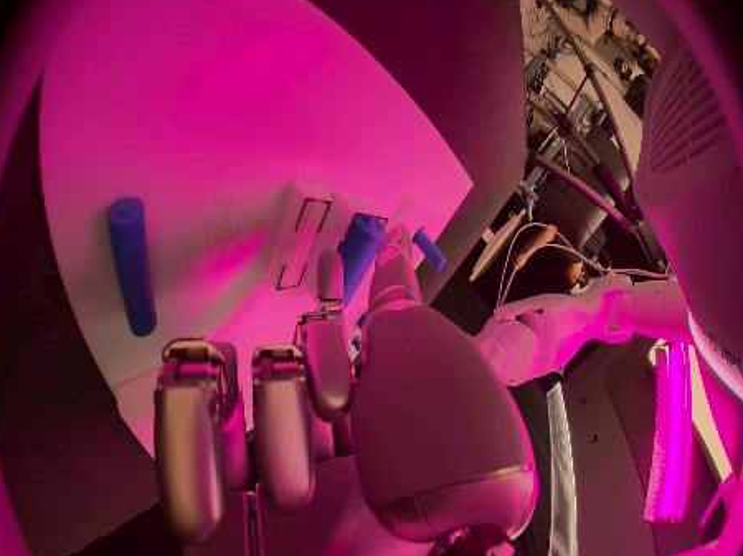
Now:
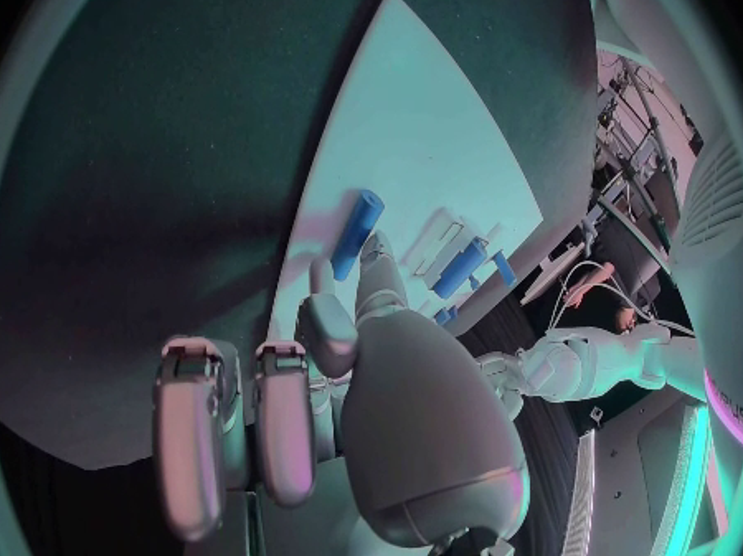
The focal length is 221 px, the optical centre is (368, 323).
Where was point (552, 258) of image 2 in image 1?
[494, 229]
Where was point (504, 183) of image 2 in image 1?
[396, 136]
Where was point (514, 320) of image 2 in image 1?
[466, 298]
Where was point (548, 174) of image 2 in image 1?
[468, 122]
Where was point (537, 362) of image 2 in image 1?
[487, 350]
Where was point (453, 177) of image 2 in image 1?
[286, 137]
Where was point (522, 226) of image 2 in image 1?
[446, 196]
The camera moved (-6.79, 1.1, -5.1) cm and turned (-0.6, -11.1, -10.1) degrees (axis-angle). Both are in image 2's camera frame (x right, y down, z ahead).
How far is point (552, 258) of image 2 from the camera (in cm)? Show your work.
Same point in image 1: (494, 229)
Lens distortion: too large to triangulate
Depth by eye ~ 131.0 cm
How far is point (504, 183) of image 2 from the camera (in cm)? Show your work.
Same point in image 1: (396, 136)
Lens distortion: too large to triangulate
Depth by eye ~ 16.8 cm
